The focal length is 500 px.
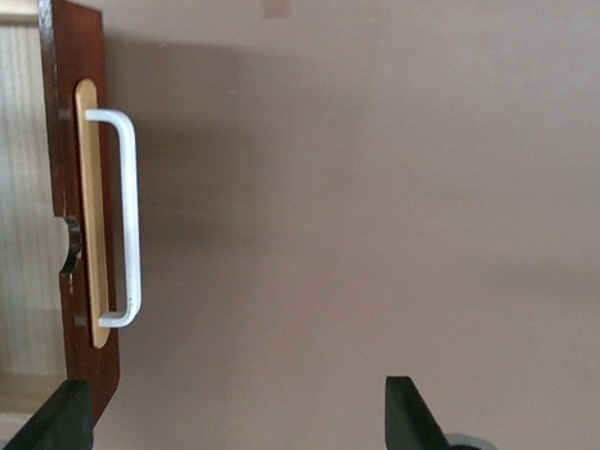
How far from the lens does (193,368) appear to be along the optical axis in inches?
22.92

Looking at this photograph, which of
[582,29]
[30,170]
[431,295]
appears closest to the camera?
[30,170]

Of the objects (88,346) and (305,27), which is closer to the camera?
(88,346)

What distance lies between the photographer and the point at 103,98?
379 mm

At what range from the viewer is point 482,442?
592 millimetres

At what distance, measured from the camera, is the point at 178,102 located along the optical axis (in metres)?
0.487

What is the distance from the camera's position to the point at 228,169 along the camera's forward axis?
50.7 cm

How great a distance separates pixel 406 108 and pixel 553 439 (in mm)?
412

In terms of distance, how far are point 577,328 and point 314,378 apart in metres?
0.286

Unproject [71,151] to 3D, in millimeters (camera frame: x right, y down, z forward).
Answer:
(-157, -50, 331)

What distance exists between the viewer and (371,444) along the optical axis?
0.604m

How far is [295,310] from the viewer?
0.554m

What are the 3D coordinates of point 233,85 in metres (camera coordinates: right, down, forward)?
(-0.065, -0.136, 0.481)

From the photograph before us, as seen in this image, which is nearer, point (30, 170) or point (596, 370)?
point (30, 170)

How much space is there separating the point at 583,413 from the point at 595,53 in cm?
38.5

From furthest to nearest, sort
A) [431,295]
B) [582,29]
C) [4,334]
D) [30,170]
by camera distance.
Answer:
[431,295]
[582,29]
[4,334]
[30,170]

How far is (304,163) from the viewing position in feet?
1.649

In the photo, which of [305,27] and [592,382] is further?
[592,382]

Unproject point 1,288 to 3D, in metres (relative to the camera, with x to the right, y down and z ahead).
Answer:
(-0.254, 0.054, 0.412)

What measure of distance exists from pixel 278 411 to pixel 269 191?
0.267 meters

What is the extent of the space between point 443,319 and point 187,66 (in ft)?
1.229

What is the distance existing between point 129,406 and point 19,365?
0.645ft

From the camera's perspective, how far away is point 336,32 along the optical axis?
0.463 meters
